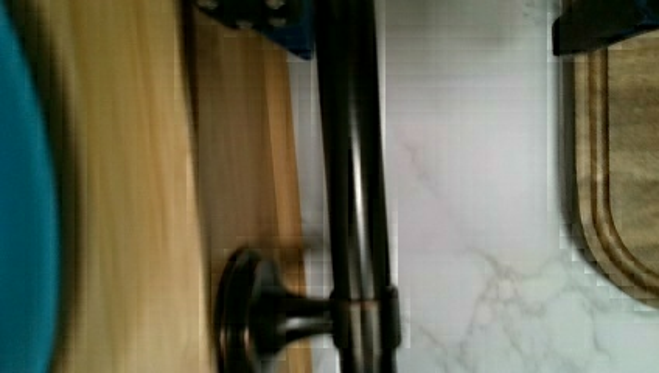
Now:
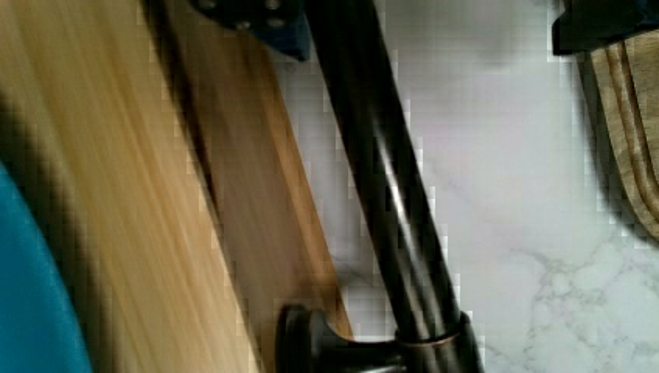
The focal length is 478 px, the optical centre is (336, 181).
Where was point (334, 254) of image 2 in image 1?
[305, 217]
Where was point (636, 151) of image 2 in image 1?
[597, 179]
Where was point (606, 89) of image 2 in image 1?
[582, 116]
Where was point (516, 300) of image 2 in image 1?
[462, 296]
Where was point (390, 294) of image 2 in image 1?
[338, 252]
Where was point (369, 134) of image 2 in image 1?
[347, 104]
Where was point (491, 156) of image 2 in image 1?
[467, 158]
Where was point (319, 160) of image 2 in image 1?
[309, 129]
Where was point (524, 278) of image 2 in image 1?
[473, 277]
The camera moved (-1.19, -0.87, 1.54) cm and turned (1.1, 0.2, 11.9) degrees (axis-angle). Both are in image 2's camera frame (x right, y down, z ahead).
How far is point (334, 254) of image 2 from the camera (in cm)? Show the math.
Same point in image 1: (305, 217)
Lens distortion: small
With the camera's turn undone = (305, 217) rotated by (-1.1, -0.2, -11.9) degrees = (312, 232)
Disparity in x = 312 − 334 = -22 px
Pixels from centre = 312 − 336 = -24 px
Depth = (focal length × move right − pixels from centre × move ahead) / disparity = (478 × (-1.19) − (-24) × 1.54) / (-22) = (-568.82 − (-36.96)) / (-22) = -531.86 / (-22) = 24.2 cm
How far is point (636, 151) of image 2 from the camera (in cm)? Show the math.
Same point in image 1: (597, 179)
Lens distortion: small
With the camera's turn undone = (597, 179) rotated by (-1.1, -0.2, -11.9) degrees = (590, 135)
Disparity in x = 590 − 636 = -46 px
Pixels from centre = 590 − 336 = 254 px
Depth = (focal length × move right − pixels from centre × move ahead) / disparity = (478 × (-1.19) − 254 × 1.54) / (-46) = (-568.82 − 391.16) / (-46) = -959.98 / (-46) = 20.9 cm
